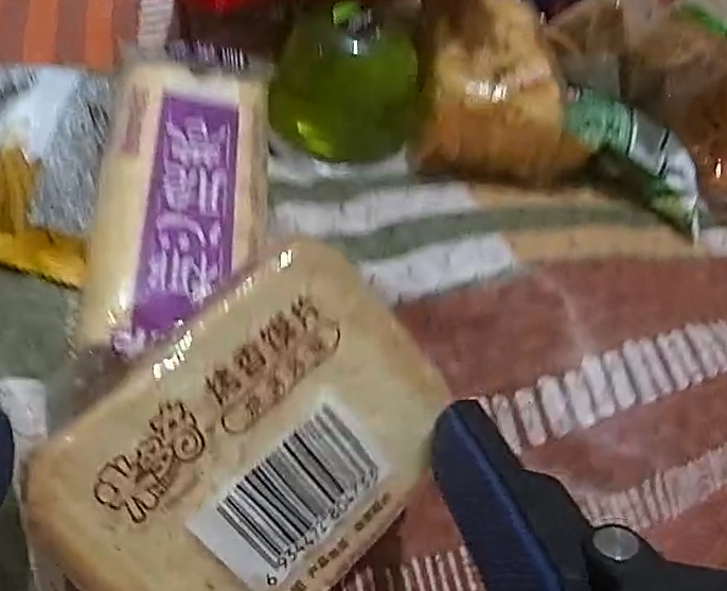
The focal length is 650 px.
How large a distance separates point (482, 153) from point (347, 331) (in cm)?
10.3

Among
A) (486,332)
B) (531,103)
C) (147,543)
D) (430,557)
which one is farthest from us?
(531,103)

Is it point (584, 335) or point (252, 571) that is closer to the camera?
point (252, 571)

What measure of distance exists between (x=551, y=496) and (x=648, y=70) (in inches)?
7.17

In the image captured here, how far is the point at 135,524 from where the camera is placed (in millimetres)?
96

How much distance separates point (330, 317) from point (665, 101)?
0.181 meters

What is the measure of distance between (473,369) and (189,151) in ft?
0.306

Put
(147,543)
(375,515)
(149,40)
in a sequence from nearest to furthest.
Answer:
(147,543) < (375,515) < (149,40)

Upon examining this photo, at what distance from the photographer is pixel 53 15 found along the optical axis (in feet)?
0.723

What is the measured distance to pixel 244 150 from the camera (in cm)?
17.2

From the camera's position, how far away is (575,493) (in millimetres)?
149

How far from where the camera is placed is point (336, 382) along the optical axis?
4.67 inches

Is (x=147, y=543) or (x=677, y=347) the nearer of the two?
(x=147, y=543)

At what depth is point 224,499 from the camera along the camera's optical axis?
0.342ft

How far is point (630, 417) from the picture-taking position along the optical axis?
159 mm

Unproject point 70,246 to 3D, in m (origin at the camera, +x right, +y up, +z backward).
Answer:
(-0.077, 0.012, -0.159)

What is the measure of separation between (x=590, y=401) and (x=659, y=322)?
0.038 m

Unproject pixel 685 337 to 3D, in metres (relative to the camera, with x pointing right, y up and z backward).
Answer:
(0.096, -0.014, -0.176)

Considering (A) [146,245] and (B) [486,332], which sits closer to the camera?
(A) [146,245]

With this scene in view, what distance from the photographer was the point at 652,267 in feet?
0.646

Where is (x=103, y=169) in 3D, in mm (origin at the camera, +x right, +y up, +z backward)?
(-67, 33, -157)

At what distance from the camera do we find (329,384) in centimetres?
11.8

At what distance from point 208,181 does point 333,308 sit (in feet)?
0.202
